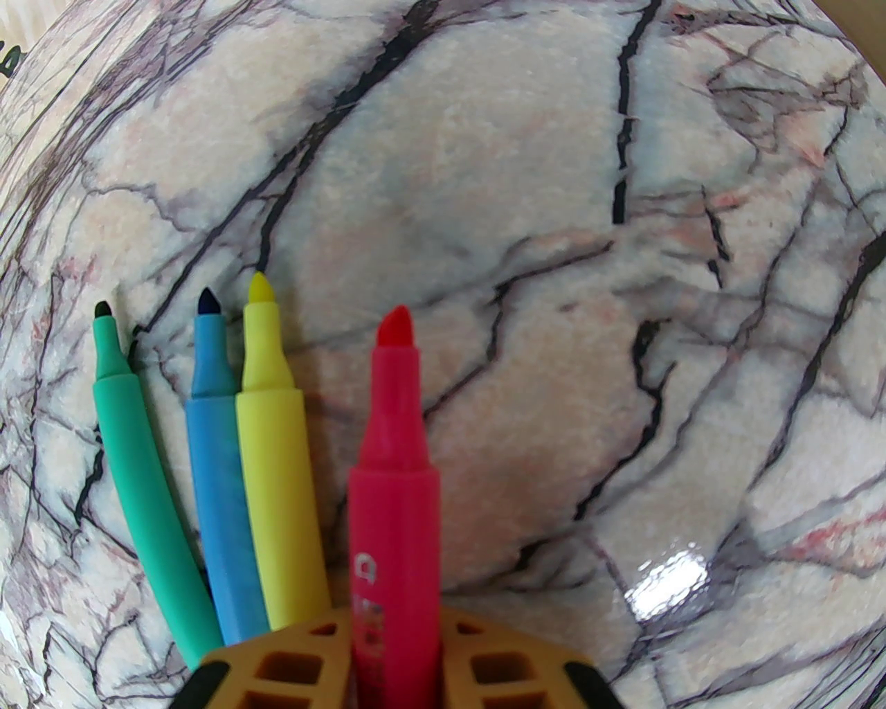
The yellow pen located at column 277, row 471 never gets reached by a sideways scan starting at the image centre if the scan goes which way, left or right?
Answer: right
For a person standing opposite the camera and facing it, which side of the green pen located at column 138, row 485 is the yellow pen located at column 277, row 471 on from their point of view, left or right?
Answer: left
